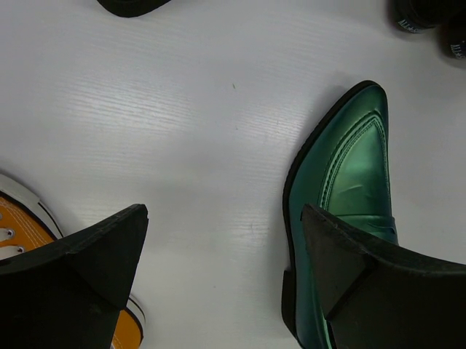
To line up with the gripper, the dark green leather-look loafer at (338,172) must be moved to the left in this image.
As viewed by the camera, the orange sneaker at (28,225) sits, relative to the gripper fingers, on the left.
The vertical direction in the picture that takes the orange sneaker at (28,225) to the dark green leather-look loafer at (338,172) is up.
